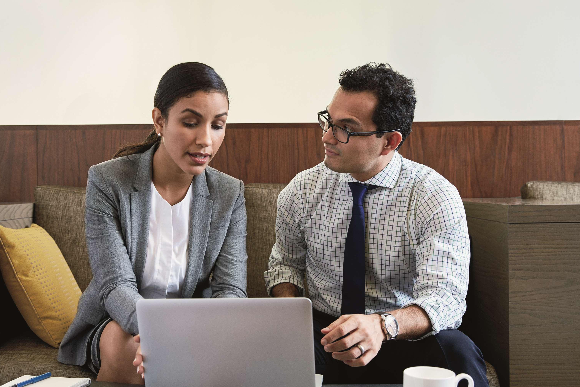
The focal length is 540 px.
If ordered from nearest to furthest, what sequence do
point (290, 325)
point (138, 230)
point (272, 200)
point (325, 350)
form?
point (290, 325), point (325, 350), point (138, 230), point (272, 200)

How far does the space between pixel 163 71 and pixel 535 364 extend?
1806 millimetres

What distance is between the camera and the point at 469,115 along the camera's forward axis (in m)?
2.36

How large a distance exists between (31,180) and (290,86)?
47.6 inches

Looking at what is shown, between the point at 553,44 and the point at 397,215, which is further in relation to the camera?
the point at 553,44

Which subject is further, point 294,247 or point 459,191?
point 459,191

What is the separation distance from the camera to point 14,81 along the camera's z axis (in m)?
2.37

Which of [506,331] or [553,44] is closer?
[506,331]

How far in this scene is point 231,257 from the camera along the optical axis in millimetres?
1588

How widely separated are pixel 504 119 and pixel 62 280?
1873mm

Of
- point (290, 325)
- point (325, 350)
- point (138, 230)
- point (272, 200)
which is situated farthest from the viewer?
point (272, 200)

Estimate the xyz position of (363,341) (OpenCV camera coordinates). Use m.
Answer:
(0.15, 0.31, 1.14)

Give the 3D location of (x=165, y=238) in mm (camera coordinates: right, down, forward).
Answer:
(-356, 129, 1540)

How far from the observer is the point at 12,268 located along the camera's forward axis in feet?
5.54

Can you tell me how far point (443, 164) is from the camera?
2.32m

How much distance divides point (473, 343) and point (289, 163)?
112cm

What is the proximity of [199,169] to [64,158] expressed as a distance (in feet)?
3.72

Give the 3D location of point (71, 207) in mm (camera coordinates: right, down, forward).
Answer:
(-851, 54, 2073)

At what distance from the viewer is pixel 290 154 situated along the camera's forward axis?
2340mm

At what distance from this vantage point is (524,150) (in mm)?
2328

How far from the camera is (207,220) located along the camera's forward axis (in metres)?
1.55

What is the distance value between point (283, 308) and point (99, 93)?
1809 millimetres

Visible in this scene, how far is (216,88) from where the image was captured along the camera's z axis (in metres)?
1.45
